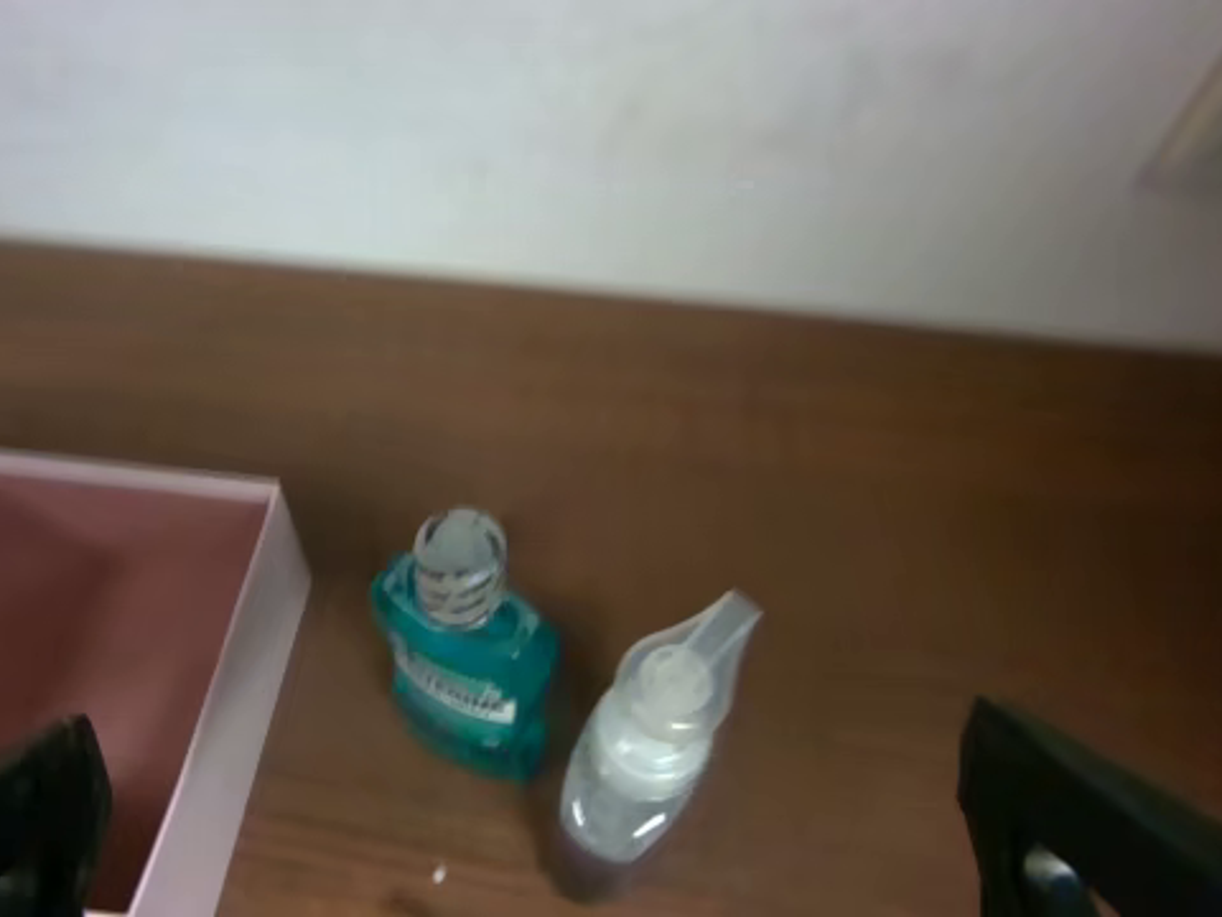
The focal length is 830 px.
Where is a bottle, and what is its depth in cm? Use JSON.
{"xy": [642, 752], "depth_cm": 27.5}
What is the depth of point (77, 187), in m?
0.615
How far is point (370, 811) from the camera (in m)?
0.394
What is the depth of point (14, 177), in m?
0.614
